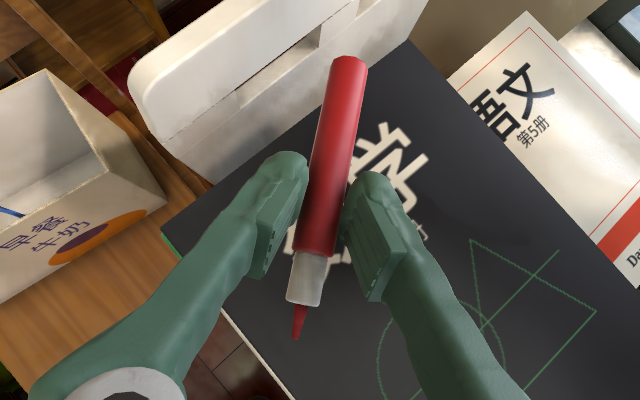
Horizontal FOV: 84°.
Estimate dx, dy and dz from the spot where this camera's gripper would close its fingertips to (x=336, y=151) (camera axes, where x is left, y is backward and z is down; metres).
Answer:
(-0.005, 0.002, -0.016)

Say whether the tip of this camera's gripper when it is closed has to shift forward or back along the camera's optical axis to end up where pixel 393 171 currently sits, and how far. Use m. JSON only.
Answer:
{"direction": "forward", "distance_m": 0.081}

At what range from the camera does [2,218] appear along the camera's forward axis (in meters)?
0.55

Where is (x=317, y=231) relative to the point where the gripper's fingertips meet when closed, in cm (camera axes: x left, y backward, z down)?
(0.2, 0.9, 1.3)

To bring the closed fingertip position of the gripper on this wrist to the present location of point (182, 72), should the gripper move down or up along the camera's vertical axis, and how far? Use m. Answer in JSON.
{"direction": "up", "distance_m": 0.065}

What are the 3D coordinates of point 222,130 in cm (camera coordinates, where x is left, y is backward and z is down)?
(7.6, -28.0, -5.4)

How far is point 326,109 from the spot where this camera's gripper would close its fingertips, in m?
0.03

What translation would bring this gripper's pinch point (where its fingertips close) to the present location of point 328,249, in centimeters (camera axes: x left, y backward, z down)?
(-0.2, 0.9, 1.9)

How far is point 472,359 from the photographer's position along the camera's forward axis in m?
0.08

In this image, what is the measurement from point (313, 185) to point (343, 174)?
0.01 meters

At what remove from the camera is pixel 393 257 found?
10.1 centimetres

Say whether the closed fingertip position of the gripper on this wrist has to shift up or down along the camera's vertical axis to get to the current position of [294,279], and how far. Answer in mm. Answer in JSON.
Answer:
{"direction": "down", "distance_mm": 30}

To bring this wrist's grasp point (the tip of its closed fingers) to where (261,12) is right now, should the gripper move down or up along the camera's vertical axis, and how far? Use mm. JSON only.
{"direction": "up", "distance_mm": 100}

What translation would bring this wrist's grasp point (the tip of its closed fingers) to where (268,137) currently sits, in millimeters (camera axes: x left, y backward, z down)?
(55, -240, -64)

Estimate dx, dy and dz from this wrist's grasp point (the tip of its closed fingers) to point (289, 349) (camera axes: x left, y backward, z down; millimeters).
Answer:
(18, -59, 83)

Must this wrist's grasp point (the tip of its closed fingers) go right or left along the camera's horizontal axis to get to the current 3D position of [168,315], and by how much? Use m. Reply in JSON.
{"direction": "left", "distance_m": 0.030}

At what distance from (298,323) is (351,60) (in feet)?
0.34

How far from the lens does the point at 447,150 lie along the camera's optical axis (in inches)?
8.76

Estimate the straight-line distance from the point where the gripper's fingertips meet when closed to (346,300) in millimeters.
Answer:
89
